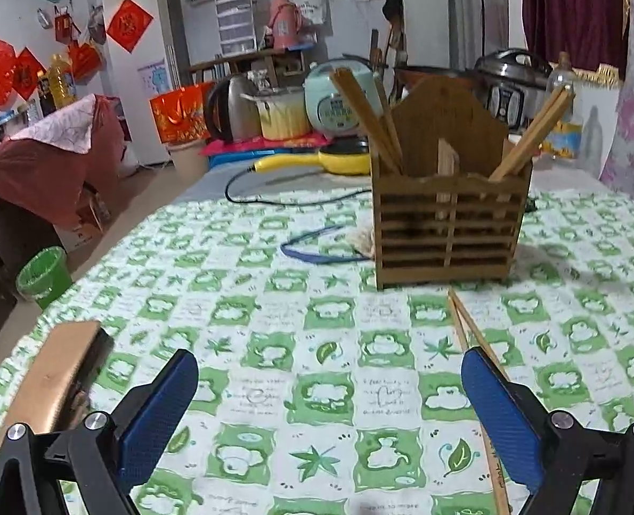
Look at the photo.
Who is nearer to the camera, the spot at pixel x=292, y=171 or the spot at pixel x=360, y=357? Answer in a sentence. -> For the spot at pixel x=292, y=171 versus the spot at pixel x=360, y=357, closer to the camera is the spot at pixel x=360, y=357.
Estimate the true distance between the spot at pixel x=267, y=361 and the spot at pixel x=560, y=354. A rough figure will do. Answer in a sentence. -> A straight line from the spot at pixel x=267, y=361 to the spot at pixel x=560, y=354 would be 10in long.
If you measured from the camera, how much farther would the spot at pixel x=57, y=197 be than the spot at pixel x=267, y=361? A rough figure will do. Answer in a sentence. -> Along the optical axis, the spot at pixel x=57, y=197 is offset behind the spot at pixel x=267, y=361 by 37in.
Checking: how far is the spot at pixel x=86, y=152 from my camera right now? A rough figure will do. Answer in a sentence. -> The distance between the lens and the spot at pixel x=86, y=152 is 52in.
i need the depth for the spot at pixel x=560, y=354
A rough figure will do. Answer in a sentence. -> The spot at pixel x=560, y=354 appears at a camera distance of 8in.
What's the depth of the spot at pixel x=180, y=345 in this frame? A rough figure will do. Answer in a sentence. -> The spot at pixel x=180, y=345 lies at roughly 11in from the camera.
